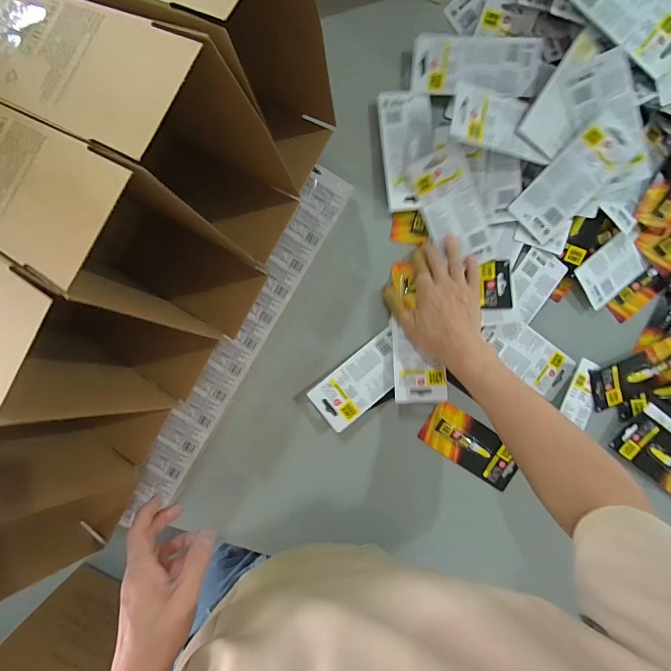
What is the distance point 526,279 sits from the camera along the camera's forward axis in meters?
0.466

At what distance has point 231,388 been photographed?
43.4cm

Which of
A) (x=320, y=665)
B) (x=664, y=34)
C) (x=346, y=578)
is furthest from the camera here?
(x=664, y=34)

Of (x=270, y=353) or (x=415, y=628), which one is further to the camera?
(x=270, y=353)

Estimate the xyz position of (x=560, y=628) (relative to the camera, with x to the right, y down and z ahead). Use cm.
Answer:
(12.5, 16.2, 18.9)

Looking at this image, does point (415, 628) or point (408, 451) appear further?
point (408, 451)

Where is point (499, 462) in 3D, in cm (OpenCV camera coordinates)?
(23.9, 18.5, 49.9)

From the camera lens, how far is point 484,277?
0.458 m

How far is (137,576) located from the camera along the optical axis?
0.316 metres

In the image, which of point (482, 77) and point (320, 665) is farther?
point (482, 77)

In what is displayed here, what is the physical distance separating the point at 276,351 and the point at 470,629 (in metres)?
0.348

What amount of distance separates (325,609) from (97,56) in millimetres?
428

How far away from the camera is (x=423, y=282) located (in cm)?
43.5

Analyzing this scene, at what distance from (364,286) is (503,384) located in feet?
0.700

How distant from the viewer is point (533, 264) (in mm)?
463

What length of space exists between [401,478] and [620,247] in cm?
44.7

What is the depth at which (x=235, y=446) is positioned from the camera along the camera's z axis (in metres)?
0.479

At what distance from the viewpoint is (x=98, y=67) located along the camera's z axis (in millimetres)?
234

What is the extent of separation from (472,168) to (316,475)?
0.469 meters

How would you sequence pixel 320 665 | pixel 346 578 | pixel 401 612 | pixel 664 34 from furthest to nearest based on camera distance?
pixel 664 34 > pixel 346 578 > pixel 401 612 > pixel 320 665

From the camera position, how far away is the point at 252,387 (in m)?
0.474

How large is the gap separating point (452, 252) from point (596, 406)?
31.5cm

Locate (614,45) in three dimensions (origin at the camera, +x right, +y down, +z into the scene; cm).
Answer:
(33.4, -34.7, 40.9)
